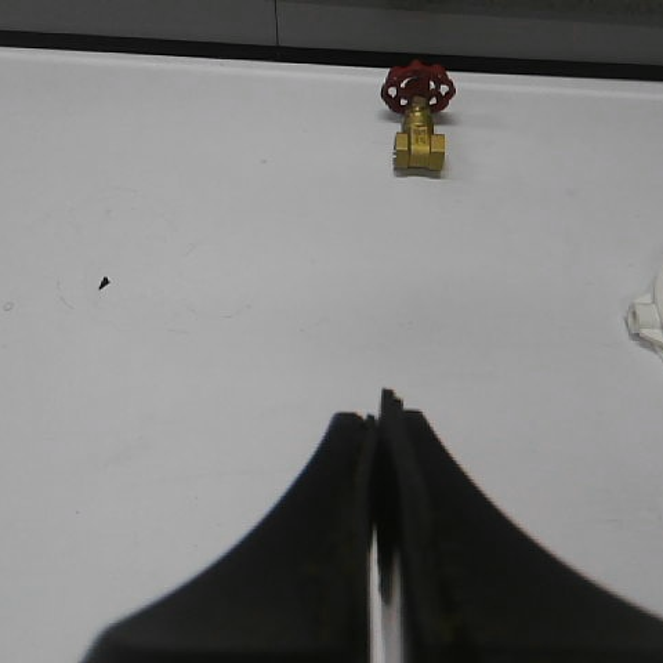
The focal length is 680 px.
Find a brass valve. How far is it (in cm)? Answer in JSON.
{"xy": [416, 90], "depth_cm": 48.2}
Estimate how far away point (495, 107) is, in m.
0.521
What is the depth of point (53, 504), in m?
0.318
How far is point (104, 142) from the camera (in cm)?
47.0
